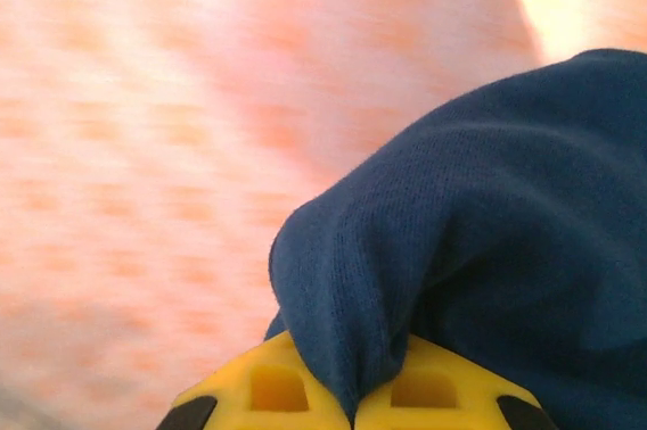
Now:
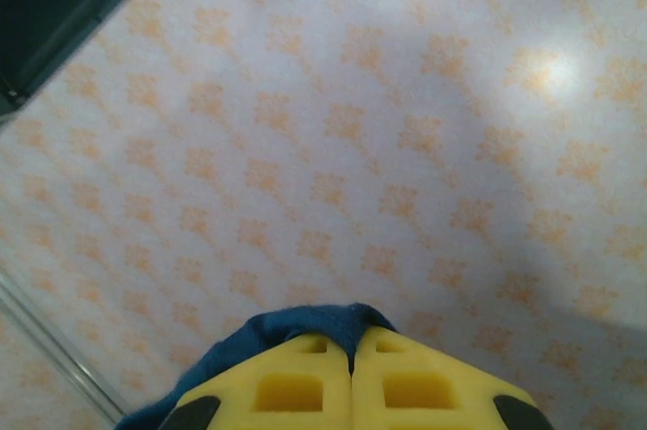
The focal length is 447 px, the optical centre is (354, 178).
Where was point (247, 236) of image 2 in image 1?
[107, 206]
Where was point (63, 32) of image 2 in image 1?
out of view
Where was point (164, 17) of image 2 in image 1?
out of view
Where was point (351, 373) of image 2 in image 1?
on the gripper
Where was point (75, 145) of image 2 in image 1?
out of view
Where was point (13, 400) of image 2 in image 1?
out of view
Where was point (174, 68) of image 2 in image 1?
out of view
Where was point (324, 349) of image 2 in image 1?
on the gripper
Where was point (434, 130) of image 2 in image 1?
[299, 16]
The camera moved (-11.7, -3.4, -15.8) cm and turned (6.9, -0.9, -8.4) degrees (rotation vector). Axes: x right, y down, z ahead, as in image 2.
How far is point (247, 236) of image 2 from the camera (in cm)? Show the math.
Match in image 1: (107, 206)
Lens distortion: small
Corrected for the turn = (107, 206) rotated by (-6.9, 0.9, 8.4) degrees = (108, 224)
Parallax in x = 108 - 247 = -139 px
Pixels from centre = 108 - 354 = -246 px
Depth = (focal length * move right - pixels from centre * move ahead) / parallax = (447 * (-11.7) - (-246) * (-15.8)) / (-139) = (-5229.9 - 3886.8) / (-139) = -9116.7 / (-139) = 65.6 cm
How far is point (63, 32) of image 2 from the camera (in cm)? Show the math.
Match in image 1: out of view, so can't triangulate
Depth by eye ≈ 234.6 cm
